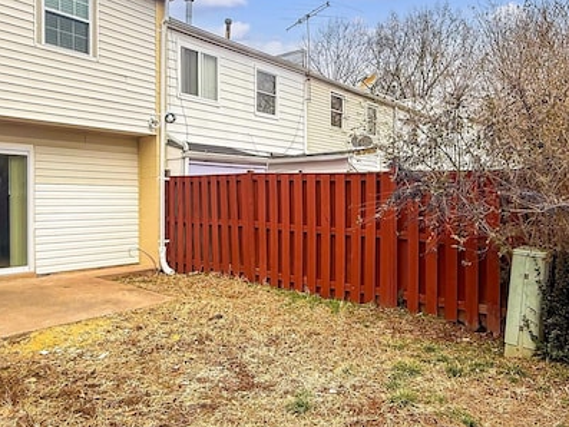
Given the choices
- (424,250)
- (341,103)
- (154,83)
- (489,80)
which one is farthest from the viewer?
(341,103)

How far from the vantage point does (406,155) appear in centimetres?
525

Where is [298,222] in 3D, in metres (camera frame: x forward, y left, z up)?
(7.11, -0.21, -0.12)

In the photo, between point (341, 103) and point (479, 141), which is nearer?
point (479, 141)

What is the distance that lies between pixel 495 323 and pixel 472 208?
131cm

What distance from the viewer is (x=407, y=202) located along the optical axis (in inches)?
227

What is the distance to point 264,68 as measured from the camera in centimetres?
1170

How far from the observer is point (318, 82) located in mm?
13513

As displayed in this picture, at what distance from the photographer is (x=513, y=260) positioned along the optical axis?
14.7 feet

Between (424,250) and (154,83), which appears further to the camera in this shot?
(154,83)

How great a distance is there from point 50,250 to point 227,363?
525cm

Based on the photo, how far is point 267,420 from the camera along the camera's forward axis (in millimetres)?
3277

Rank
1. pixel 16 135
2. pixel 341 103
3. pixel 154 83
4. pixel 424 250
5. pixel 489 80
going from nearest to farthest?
1. pixel 489 80
2. pixel 424 250
3. pixel 16 135
4. pixel 154 83
5. pixel 341 103

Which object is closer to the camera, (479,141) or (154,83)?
(479,141)

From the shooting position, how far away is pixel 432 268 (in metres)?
5.68

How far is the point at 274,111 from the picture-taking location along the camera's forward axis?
478 inches

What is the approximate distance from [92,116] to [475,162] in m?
6.18

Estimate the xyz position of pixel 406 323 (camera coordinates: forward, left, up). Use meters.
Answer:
(5.55, -1.35, -1.20)

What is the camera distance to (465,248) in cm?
514

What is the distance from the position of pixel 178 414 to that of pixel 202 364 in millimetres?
938

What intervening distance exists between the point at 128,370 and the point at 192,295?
2.77 metres

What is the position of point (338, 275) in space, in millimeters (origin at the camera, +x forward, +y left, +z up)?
(6684, -730, -825)

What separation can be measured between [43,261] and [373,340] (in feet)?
19.1
